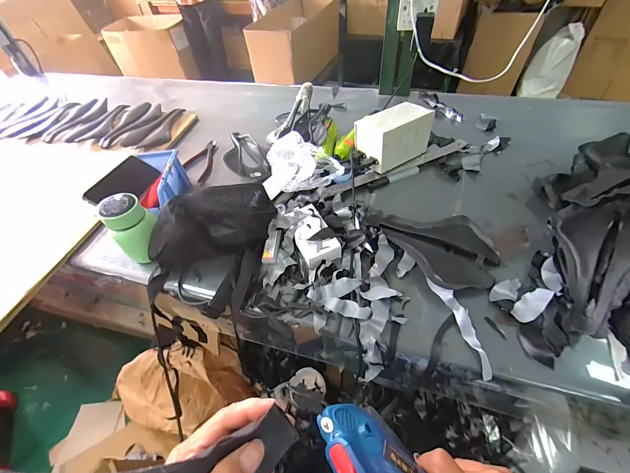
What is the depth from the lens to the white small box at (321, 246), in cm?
50.9
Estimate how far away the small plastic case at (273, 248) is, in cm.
51.0
